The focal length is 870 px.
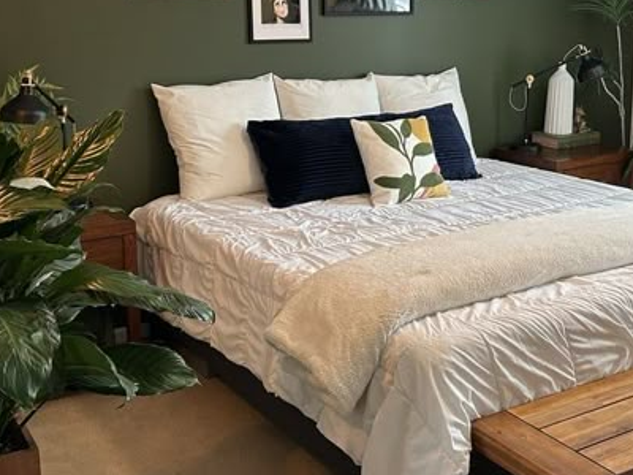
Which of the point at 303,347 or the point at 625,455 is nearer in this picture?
the point at 625,455

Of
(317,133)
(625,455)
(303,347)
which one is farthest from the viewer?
(317,133)

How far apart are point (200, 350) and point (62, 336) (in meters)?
2.10

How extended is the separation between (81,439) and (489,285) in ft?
5.00

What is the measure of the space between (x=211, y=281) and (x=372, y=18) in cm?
184

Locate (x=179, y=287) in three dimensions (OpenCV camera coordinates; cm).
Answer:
(-51, 18, 336)

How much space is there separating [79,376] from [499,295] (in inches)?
54.4

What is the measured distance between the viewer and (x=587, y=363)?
2.37 metres

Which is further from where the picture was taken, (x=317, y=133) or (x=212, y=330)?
(x=317, y=133)

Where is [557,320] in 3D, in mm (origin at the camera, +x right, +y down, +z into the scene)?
(648, 222, 2324)

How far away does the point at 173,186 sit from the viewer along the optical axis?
3.96 m

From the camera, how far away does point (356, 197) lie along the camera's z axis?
3.61m

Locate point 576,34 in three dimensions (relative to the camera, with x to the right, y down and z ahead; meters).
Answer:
(1.54, -1.20, 4.98)

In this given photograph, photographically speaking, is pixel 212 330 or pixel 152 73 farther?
pixel 152 73

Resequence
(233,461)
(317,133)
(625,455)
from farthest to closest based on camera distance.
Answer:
(317,133) → (233,461) → (625,455)

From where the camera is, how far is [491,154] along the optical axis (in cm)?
480

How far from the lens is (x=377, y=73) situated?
436 centimetres

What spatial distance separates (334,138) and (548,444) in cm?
190

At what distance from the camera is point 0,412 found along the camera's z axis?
1439 mm

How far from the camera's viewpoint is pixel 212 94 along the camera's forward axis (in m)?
3.77

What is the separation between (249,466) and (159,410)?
527mm

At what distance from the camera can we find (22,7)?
3499mm

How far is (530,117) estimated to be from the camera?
16.1 feet
